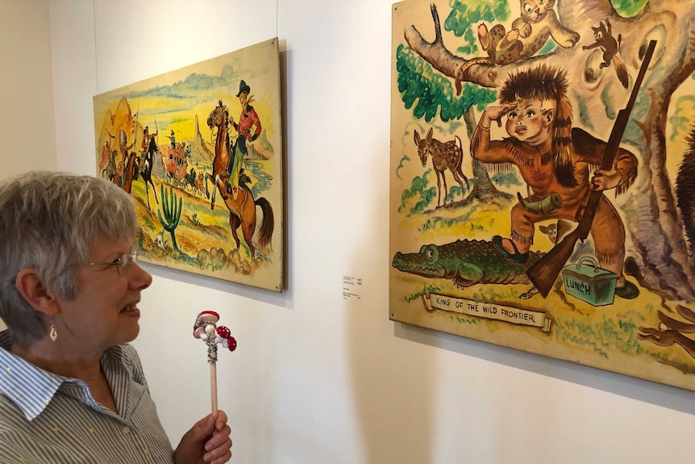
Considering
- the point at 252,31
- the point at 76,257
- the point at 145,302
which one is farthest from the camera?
the point at 145,302

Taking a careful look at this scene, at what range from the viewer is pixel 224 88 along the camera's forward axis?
160 cm

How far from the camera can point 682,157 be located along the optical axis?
0.77 meters

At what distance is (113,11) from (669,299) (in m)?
2.50

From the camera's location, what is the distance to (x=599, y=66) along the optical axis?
0.85m

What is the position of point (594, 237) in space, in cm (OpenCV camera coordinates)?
(47, 1, 87)

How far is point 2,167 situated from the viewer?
8.43 feet

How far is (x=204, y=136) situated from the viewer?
1688 mm

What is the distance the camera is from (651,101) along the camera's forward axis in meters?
0.80

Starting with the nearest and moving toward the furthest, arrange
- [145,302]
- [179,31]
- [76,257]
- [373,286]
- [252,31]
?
[76,257]
[373,286]
[252,31]
[179,31]
[145,302]

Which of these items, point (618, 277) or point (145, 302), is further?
point (145, 302)

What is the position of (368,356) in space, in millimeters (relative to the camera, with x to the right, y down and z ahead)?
(61, 354, 1304)

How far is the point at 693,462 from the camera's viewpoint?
81 cm

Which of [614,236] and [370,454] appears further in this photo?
[370,454]

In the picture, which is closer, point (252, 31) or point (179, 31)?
point (252, 31)

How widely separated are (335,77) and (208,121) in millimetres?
581

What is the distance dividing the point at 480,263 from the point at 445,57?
0.48 meters

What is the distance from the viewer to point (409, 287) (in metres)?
1.16

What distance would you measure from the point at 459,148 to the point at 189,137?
1.13m

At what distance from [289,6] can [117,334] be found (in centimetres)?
109

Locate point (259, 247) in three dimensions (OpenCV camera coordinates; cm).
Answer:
(-30, 5, 154)

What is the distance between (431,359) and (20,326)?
0.88m

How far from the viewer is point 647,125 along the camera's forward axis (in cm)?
80
